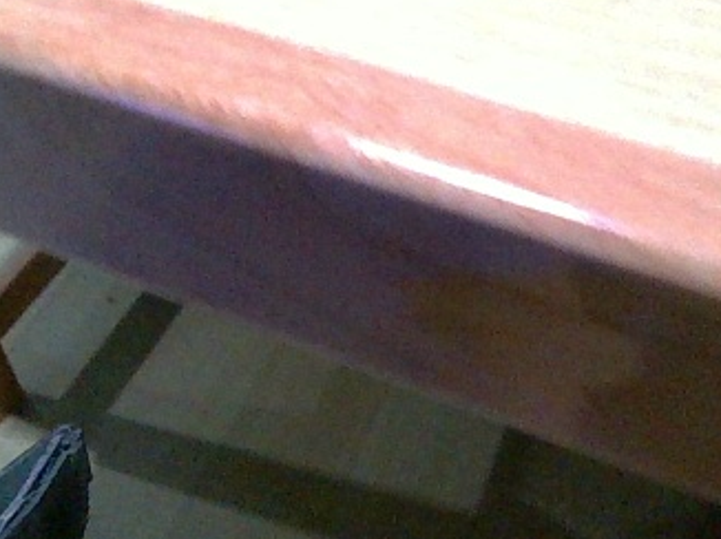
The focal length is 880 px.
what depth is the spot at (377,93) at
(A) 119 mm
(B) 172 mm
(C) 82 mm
(A)
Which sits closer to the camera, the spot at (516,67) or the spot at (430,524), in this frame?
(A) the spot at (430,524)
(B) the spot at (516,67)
(B)
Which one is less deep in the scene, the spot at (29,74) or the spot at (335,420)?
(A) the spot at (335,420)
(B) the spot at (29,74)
(B)
